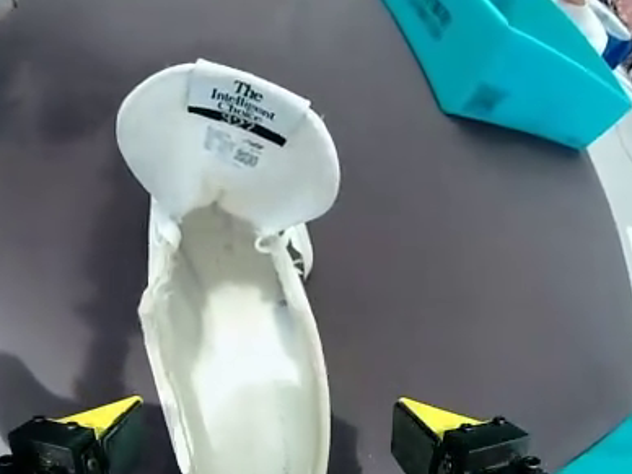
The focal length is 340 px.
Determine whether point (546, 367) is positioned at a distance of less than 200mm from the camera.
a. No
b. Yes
a. No
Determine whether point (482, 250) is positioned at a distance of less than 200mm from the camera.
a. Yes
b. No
b. No
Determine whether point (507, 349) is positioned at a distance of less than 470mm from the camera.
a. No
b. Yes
b. Yes
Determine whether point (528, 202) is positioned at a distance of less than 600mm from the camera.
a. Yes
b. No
a. Yes
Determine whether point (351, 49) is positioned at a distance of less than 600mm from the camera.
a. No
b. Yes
b. Yes
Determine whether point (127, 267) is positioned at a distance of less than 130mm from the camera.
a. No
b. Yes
a. No
